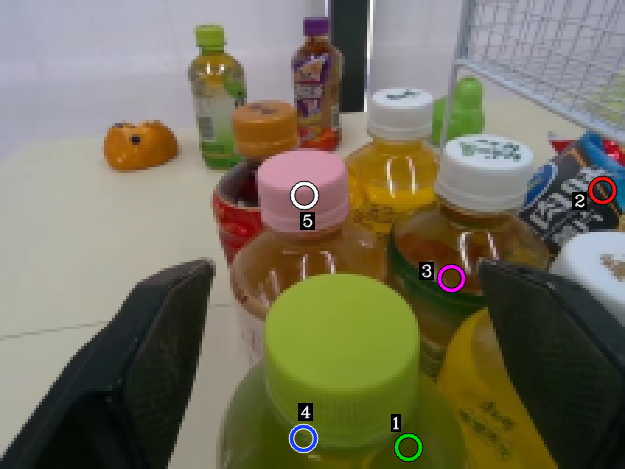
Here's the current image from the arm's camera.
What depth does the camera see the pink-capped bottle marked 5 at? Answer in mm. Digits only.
120
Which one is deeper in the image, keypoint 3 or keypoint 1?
keypoint 3
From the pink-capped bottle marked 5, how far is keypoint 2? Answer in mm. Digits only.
188
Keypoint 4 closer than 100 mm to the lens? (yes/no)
yes
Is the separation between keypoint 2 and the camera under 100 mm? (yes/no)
no
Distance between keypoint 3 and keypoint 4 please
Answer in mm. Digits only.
89
